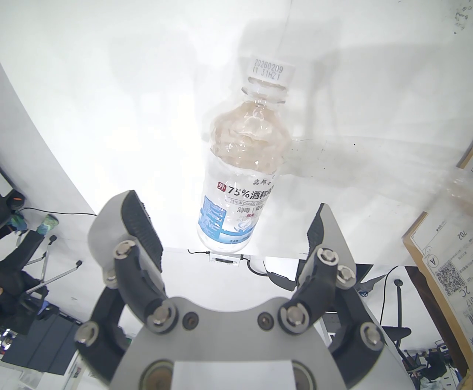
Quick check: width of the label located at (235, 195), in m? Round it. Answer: 0.05
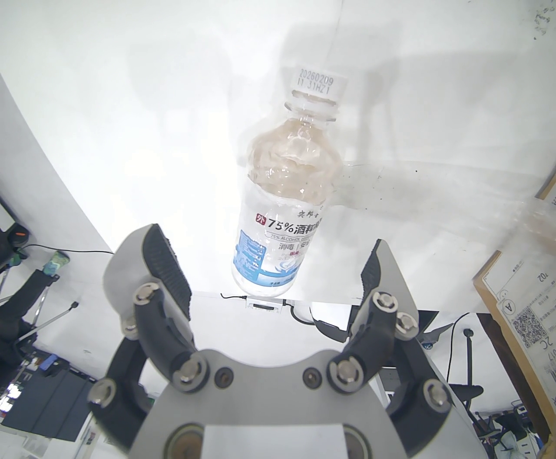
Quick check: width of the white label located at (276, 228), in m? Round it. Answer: 0.05
